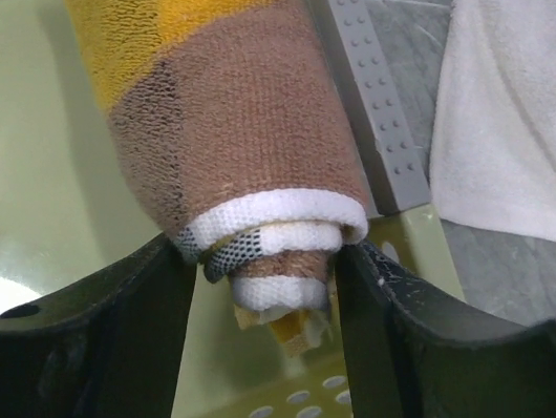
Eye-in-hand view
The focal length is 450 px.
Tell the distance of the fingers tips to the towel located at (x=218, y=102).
0.054 m.
